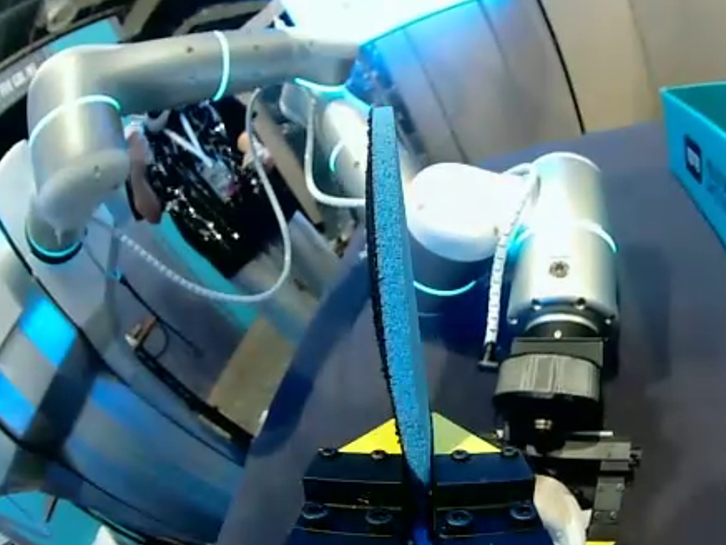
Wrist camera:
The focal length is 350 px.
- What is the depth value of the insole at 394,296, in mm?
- Roughly 82 millimeters from the viewpoint.
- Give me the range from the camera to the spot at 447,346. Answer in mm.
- Its depth is about 400 millimeters.
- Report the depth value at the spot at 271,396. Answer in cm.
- The camera is 180.1 centimeters from the spot at 271,396.
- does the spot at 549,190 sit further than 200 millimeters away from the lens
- Yep
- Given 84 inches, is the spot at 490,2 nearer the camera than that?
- Yep
